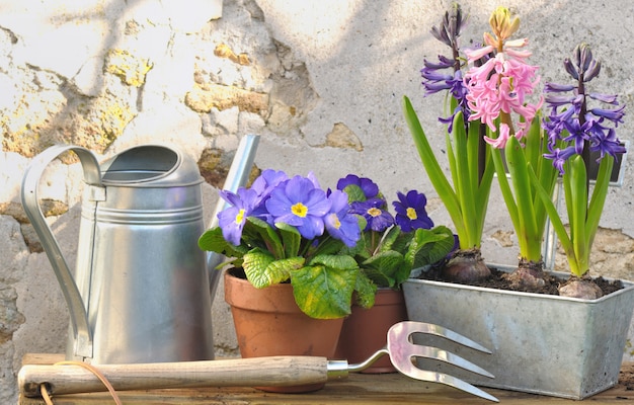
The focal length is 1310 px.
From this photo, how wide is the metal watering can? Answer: 13.0 cm
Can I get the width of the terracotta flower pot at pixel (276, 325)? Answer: 10.2 cm
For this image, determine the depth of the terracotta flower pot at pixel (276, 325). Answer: 103.1 cm
